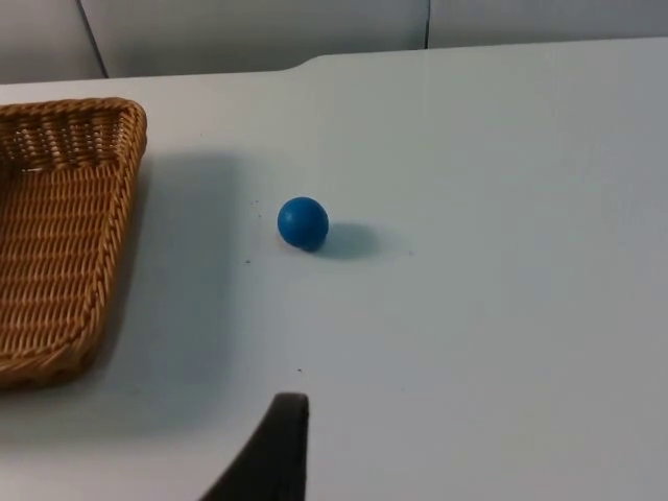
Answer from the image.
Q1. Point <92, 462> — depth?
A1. approx. 41.6 centimetres

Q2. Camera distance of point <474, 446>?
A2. approx. 40.9 centimetres

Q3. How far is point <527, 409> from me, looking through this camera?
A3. approx. 42.5 centimetres

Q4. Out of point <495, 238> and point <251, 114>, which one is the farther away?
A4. point <251, 114>

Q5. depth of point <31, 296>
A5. approx. 50.3 centimetres

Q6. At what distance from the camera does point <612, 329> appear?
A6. approx. 46.5 centimetres

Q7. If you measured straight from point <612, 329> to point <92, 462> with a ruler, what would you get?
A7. approx. 37.1 centimetres

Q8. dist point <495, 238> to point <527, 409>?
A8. approx. 16.0 centimetres

